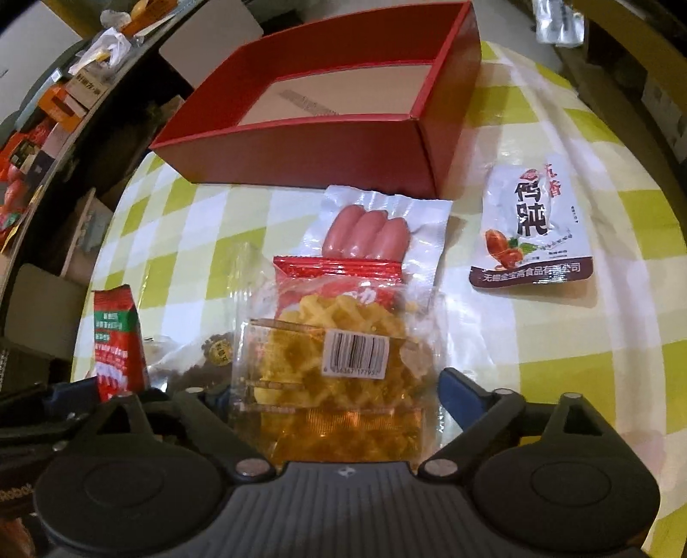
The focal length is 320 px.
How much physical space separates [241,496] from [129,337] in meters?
0.108

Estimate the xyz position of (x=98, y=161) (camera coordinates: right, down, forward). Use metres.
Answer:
(-0.546, -0.303, 0.500)

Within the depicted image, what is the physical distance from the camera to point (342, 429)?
10.5 cm

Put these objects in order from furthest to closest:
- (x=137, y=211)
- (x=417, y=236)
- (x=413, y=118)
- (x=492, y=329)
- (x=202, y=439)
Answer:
(x=137, y=211), (x=417, y=236), (x=492, y=329), (x=413, y=118), (x=202, y=439)

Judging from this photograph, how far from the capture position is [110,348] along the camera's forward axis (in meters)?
0.127

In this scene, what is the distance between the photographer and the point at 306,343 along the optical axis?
0.108 metres

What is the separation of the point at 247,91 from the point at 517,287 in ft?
1.227

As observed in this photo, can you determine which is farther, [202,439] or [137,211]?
[137,211]

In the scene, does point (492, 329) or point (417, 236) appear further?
point (417, 236)

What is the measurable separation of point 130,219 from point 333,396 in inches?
16.21

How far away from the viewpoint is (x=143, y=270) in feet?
0.980

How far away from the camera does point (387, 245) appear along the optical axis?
6.93 inches

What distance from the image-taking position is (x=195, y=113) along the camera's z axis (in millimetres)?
283

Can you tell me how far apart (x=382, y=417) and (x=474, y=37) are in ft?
0.937

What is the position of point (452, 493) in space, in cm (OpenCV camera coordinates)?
(1.9, 3.6, 4.9)

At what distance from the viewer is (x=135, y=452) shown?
0.051 meters

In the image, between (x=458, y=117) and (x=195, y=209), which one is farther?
(x=195, y=209)

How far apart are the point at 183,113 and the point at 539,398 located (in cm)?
39.5

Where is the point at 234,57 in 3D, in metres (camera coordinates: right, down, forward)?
(-0.136, -0.294, 0.291)

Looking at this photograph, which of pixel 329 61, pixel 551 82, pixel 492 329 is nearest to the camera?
pixel 492 329

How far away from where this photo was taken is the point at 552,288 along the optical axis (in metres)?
0.144

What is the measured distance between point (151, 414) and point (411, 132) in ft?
0.506

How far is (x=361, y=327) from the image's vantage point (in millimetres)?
115
